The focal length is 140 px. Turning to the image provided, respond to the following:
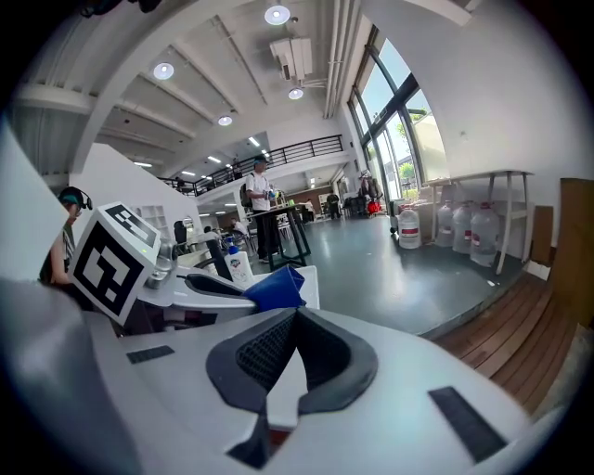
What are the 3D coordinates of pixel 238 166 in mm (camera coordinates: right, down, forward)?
(-2878, -3550, 6079)

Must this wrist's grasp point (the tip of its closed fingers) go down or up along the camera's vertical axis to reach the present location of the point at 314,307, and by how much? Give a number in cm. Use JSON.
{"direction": "down", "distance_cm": 8.5}

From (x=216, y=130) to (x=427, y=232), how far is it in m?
8.363

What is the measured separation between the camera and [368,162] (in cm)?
413.0

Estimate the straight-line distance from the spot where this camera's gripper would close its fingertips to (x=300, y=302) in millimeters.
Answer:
66

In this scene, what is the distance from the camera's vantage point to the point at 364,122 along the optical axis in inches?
141.62

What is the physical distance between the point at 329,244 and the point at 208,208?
6946 mm

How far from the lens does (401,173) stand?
2.708 m

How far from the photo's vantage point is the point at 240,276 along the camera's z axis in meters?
0.417

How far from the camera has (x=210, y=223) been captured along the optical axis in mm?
7090

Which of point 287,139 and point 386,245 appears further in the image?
point 287,139

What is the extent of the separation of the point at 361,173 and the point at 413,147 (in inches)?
84.25

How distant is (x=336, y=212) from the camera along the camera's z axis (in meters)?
6.069

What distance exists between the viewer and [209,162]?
612.6 cm

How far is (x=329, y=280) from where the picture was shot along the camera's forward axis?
4.231 feet

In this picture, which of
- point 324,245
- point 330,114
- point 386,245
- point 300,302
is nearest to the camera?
point 300,302

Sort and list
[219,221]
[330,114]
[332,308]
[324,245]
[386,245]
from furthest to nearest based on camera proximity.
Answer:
[219,221]
[330,114]
[324,245]
[386,245]
[332,308]

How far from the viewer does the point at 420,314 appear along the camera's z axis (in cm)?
57.9

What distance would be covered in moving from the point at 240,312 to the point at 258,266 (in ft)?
6.815

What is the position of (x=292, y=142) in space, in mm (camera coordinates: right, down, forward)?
(-238, -4209, 5371)

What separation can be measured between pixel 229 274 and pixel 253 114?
7.534 m

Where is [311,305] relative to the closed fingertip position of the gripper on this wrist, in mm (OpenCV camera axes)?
(34, 85, 170)

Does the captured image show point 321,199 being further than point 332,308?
Yes

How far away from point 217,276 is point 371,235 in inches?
101.86

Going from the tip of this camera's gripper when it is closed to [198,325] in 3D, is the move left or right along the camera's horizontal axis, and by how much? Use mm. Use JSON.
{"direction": "left", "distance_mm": 94}

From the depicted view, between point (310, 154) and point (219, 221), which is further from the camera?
point (219, 221)

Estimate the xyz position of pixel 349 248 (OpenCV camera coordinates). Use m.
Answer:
(0.763, 0.129, 2.026)
